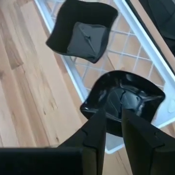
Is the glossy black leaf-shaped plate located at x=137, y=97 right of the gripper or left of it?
right
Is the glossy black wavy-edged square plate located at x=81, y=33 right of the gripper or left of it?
left
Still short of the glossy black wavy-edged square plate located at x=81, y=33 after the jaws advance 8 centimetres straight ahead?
yep
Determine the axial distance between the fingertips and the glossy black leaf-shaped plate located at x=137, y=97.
10.4 centimetres
